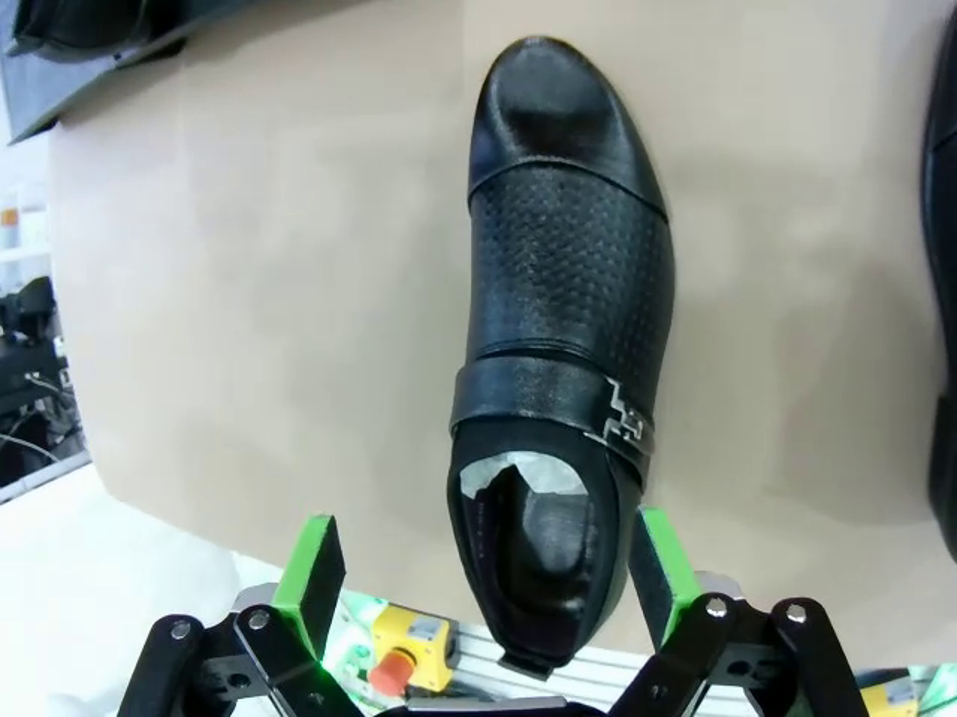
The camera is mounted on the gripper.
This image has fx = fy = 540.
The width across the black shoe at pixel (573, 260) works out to 0.08 meters.
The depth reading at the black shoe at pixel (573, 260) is 0.20 meters.
